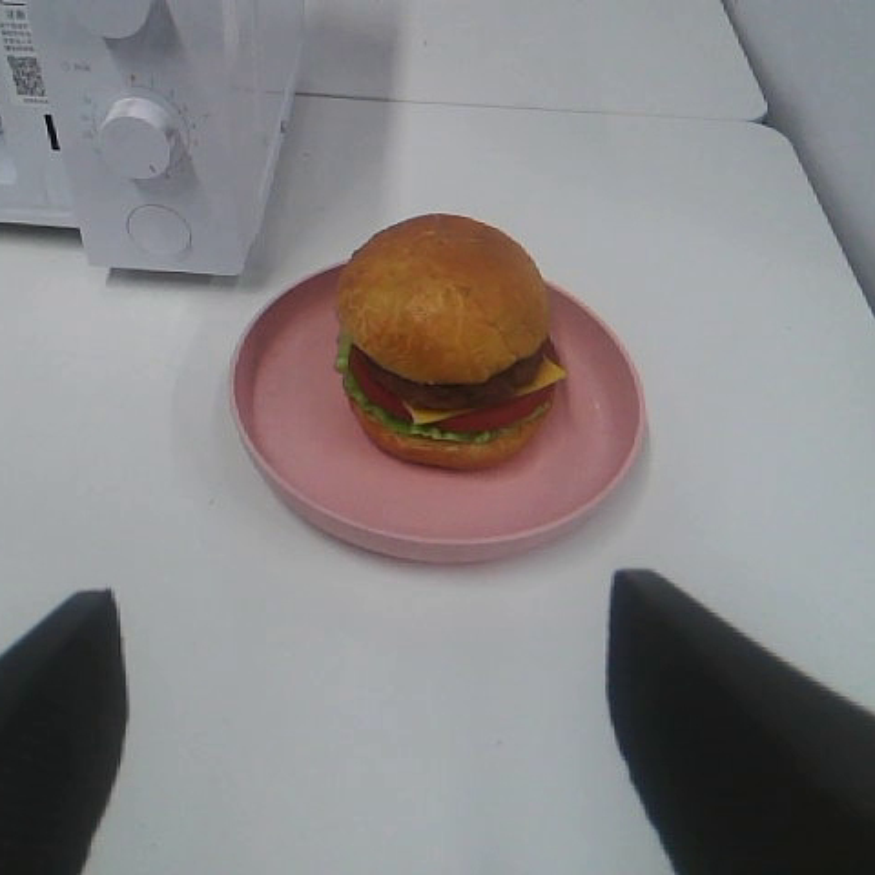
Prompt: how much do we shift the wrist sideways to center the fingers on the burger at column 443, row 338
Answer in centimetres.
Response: 4.6 centimetres right

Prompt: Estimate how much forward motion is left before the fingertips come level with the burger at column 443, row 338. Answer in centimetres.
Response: ~28.4 centimetres

